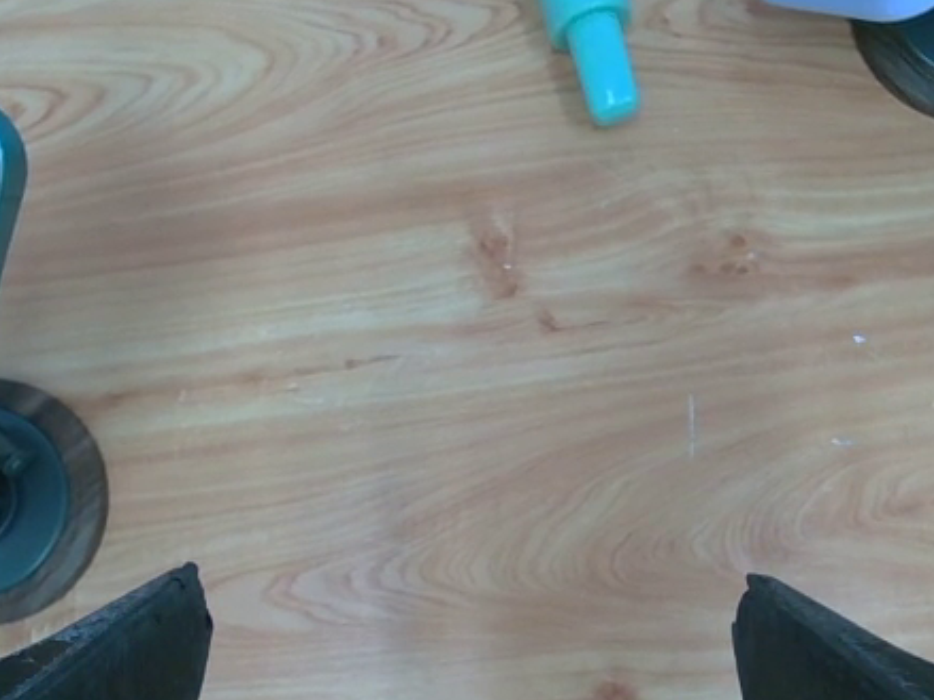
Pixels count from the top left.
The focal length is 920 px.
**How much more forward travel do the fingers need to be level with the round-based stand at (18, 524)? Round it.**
0.12 m forward.

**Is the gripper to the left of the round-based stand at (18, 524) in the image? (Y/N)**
N.

